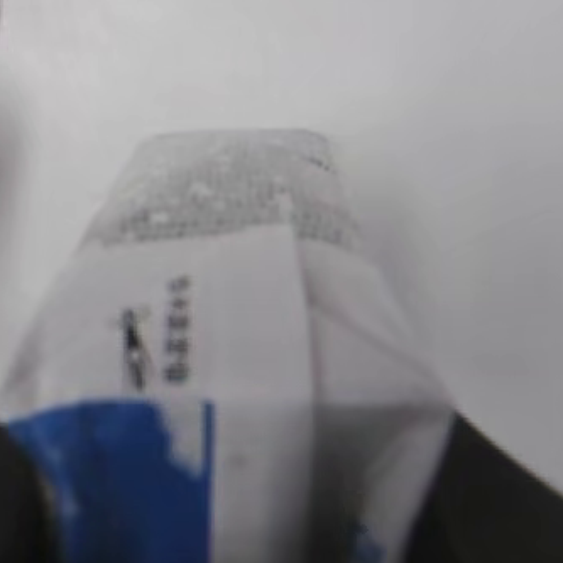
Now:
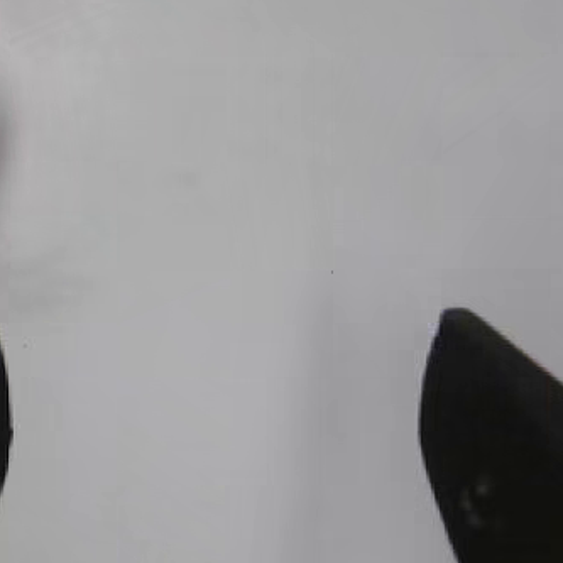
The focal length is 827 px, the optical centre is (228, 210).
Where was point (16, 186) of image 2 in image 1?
[26, 228]
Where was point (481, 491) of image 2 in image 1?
on the gripper
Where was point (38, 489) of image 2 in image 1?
out of view
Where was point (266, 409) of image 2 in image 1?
hidden
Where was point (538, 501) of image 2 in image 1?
on the gripper
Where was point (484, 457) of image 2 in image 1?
on the gripper
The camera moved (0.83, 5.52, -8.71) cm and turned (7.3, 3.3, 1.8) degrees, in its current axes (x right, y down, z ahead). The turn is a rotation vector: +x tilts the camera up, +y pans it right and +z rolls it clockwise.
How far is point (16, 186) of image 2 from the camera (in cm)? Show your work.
Same point in image 1: (26, 228)
Lens distortion: small
With the camera's turn undone = (26, 228) rotated by (-7.3, -3.3, -1.8) degrees = (-26, 343)
Shift in y = 343 - 186 = 157 px
Pixels from centre = 343 - 210 = 133 px
Depth = (focal length * move down - pixels from centre * move ahead) / shift = (827 * 5.52 - 133 * (-8.71)) / 157 = (4565.04 - (-1158.43)) / 157 = 5723.47 / 157 = 36.5 cm
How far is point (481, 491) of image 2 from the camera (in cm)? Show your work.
Same point in image 1: it moves with the camera, so can't triangulate
Estimated depth: about 10.0 cm
